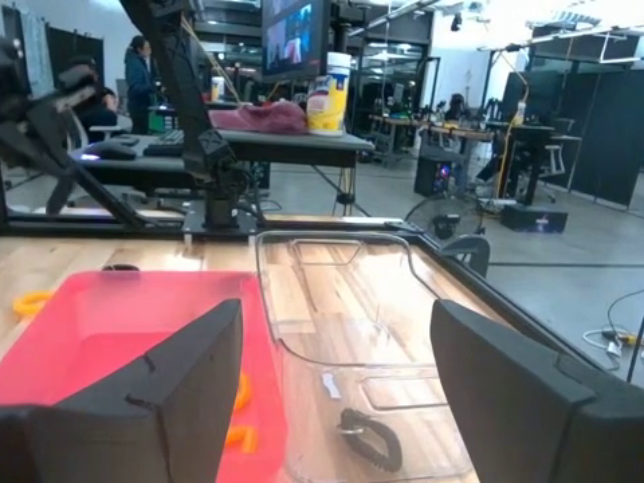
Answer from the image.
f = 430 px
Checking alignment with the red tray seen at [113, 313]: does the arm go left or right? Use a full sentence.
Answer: To bring the tool in line with the red tray, nudge it left.
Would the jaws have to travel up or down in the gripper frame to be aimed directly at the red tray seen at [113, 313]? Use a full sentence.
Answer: In the end effector's frame, pointing straight at the red tray seen at [113, 313] requires the gripper to move down.
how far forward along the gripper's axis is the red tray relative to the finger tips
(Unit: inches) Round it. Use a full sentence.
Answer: The fingertips would draw level with the red tray after a forward move of 12 inches.
